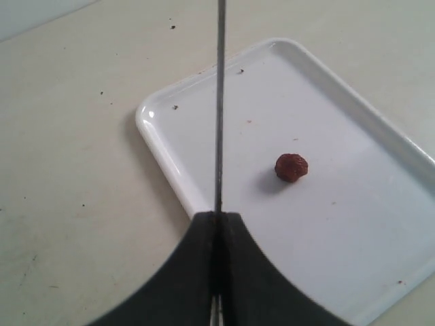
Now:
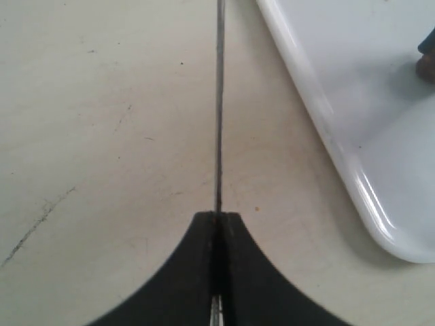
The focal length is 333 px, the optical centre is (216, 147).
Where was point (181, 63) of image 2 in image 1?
[83, 205]
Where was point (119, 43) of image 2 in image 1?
[24, 197]
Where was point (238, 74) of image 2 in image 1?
[135, 205]
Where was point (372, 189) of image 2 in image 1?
hidden
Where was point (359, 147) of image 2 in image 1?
hidden
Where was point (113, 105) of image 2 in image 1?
[18, 259]
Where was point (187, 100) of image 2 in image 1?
[89, 239]
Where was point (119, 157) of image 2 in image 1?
[24, 313]
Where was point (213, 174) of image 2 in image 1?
hidden
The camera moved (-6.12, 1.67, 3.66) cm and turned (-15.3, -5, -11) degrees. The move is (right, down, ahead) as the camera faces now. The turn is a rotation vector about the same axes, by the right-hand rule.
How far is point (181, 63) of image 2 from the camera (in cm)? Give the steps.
Same point in image 1: (83, 205)
Lens distortion: small
Without the rotation = (83, 205) rotated by (15.3, 5, 11) degrees = (116, 93)
Shift in x = 116 - 181 = -65 px
Pixels from centre = 116 - 216 = -100 px
Depth = (focal length × move right - pixels from centre × move ahead) / shift = (333 × (-6.12) - (-100) × 3.66) / (-65) = (-2037.96 - (-366)) / (-65) = -1671.96 / (-65) = 25.7 cm
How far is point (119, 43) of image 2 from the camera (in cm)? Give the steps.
Same point in image 1: (24, 197)
Lens distortion: small
Without the rotation = (24, 197) rotated by (15.3, 5, 11) degrees = (62, 74)
Shift in x = 62 - 119 = -57 px
Pixels from centre = 62 - 216 = -154 px
Depth = (focal length × move right - pixels from centre × move ahead) / shift = (333 × (-6.12) - (-154) × 3.66) / (-57) = (-2037.96 - (-563.64)) / (-57) = -1474.32 / (-57) = 25.9 cm
